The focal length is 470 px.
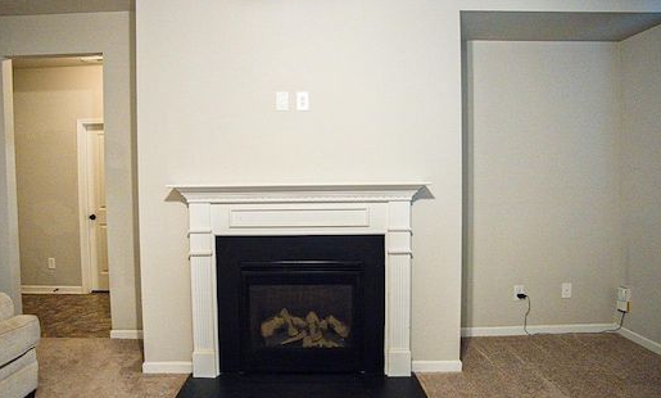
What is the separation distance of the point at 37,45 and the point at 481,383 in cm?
389

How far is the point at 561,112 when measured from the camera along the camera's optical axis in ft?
12.2

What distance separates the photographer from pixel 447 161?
2.97 meters

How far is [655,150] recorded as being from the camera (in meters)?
3.41

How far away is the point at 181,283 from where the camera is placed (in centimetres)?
292

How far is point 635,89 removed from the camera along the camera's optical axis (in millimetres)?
3593

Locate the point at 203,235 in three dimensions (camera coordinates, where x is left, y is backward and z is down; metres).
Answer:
(0.77, -2.80, 0.22)

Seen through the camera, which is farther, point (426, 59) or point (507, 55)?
point (507, 55)

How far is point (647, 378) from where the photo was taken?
2.92 meters

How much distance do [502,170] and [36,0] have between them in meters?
3.55

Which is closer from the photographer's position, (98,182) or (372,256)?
(372,256)

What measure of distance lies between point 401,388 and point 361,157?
139 cm

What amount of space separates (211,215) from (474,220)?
2.02 m

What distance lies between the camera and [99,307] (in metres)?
4.54

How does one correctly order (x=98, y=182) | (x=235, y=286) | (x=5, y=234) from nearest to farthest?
(x=235, y=286) → (x=5, y=234) → (x=98, y=182)

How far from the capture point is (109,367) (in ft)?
9.88

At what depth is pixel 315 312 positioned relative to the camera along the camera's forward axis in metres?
2.90

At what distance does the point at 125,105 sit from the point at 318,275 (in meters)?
1.98

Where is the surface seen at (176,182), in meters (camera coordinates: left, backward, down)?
(0.96, -2.89, -0.10)

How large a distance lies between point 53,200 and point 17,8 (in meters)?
2.44

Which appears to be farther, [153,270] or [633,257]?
[633,257]

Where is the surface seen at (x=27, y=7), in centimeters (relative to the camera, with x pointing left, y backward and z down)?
(216, -329, -137)

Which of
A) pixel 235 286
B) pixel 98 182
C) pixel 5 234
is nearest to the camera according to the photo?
pixel 235 286
